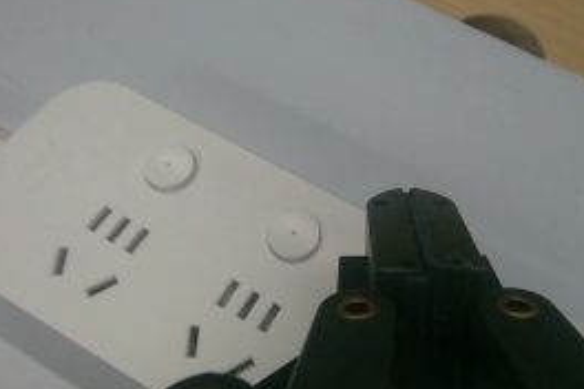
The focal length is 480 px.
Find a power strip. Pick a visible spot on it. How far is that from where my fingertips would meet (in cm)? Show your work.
Where the fingertips would meet: at (391, 226), depth: about 11.2 cm
Power strip: at (131, 226), depth: about 12.9 cm
Forward = object depth - fingertip depth = 12.9 - 11.2 = 1.7 cm
Right of the fingertips: about -6.9 cm
Down from the fingertips: about 0.1 cm
Distance = sqrt(forward^2 + right^2 + down^2) = sqrt(1.7^2 + (-6.9)^2 + 0.1^2) = 7.1 cm
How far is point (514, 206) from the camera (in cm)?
18.0
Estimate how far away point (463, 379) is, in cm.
7.8
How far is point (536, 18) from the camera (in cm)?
25.2
